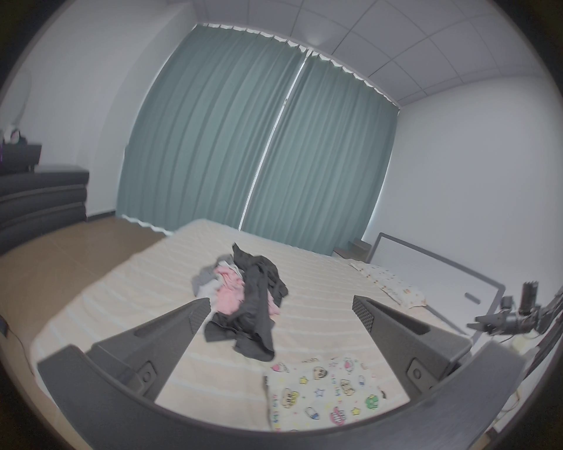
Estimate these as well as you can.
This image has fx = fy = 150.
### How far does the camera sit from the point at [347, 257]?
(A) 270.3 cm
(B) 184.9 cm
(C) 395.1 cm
B

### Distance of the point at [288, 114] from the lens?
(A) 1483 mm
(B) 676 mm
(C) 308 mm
A

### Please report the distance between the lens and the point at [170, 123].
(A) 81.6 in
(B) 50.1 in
B

